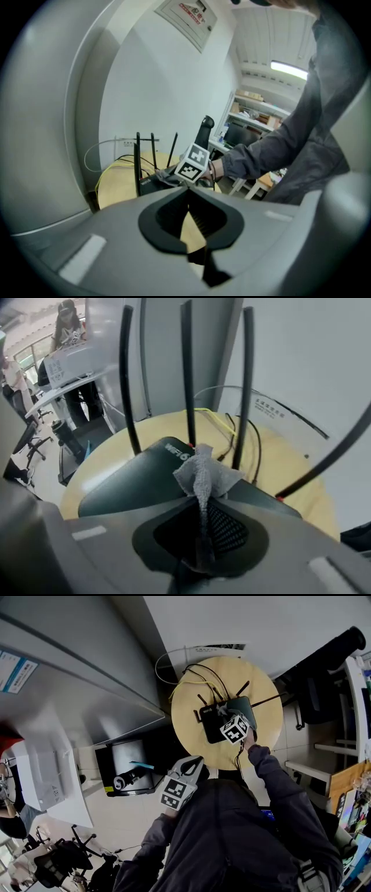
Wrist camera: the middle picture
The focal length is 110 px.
pixel (155, 503) z-depth: 4 inches
farther from camera (the grey cloth at (205, 472) vs pixel (175, 507)): The grey cloth at (205, 472)
depth to pixel (222, 438): 10 inches
camera range to pixel (157, 365): 11 inches
camera depth of pixel (263, 463): 8 inches
lens-to-pixel (247, 386) distance: 3 inches
distance between pixel (247, 386) and the grey cloth at (205, 472): 4 inches
sensor-to-pixel (268, 397) distance: 10 inches
